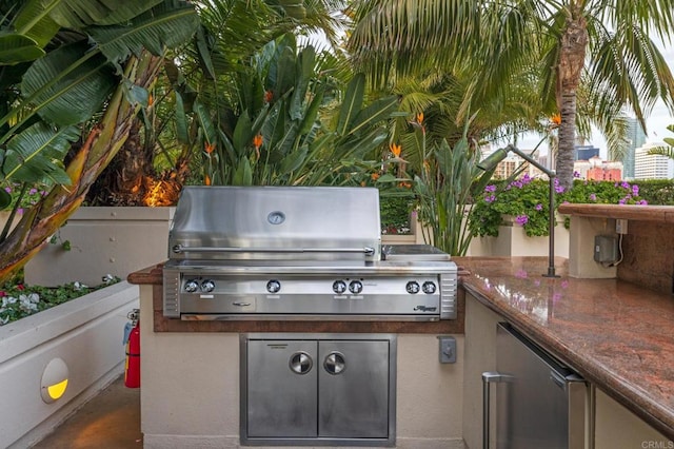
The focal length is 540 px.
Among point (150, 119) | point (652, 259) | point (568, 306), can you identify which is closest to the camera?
point (568, 306)

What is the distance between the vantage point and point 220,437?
106 inches

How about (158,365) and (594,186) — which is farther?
(594,186)

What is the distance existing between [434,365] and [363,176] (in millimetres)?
2801

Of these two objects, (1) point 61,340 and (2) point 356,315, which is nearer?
(2) point 356,315

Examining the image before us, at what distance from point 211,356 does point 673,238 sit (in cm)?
212

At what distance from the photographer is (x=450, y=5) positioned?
4.82 m

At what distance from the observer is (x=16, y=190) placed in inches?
214

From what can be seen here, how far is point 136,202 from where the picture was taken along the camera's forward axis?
552cm

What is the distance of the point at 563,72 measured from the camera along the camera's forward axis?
18.3 ft

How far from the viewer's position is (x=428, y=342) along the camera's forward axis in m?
2.68

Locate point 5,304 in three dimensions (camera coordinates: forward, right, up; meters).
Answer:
(3.52, -2.14, -0.51)

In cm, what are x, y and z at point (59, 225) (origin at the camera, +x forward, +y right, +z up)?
(323, -165, 0)

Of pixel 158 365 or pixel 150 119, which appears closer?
pixel 158 365

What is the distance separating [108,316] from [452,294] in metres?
2.48

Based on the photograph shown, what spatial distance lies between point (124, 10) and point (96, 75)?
48 cm

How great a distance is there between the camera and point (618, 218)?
90.2 inches

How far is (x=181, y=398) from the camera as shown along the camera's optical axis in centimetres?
270

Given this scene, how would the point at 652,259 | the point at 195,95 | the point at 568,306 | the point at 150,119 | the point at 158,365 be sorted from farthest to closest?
the point at 150,119
the point at 195,95
the point at 158,365
the point at 652,259
the point at 568,306

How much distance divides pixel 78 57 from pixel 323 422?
221 cm

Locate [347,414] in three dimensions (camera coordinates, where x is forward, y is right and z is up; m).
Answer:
(2.65, 0.05, -0.93)

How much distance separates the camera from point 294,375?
2.63 metres

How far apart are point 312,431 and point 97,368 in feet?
5.84
